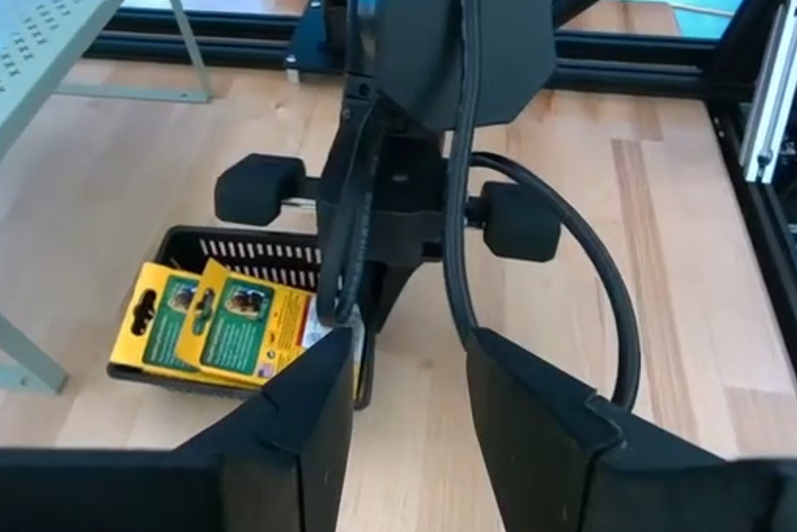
What's the distance from my viewpoint to the yellow packet seen at 175,282? (in centimeters)
About 28.8 centimetres.
how far from the small black basket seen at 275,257 are the gripper tips right now
(in centimeters)
About 22.6 centimetres.
Checking alignment with the yellow packet seen at 175,282: does the arm go left or right?
Left.
